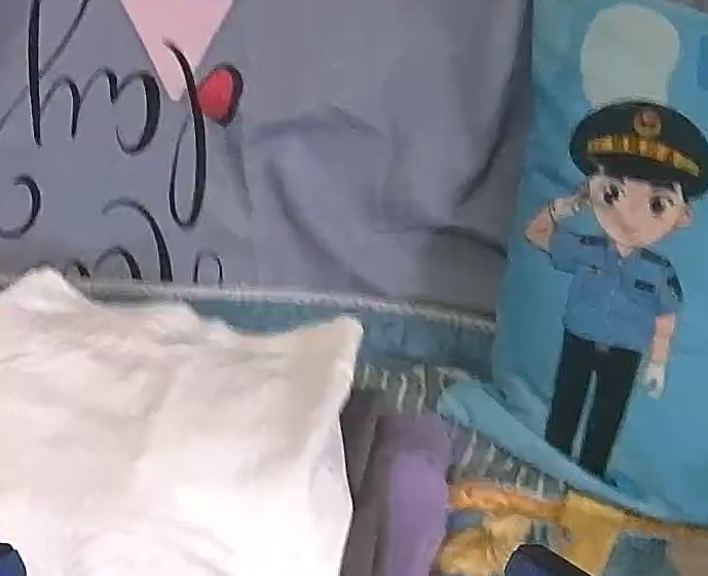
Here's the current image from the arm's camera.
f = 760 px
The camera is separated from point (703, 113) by 0.479 m.
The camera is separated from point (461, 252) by 0.605 m.
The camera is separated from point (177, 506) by 0.308 m.
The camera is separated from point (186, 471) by 0.320 m.
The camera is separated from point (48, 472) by 0.311 m.
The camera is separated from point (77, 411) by 0.343 m.
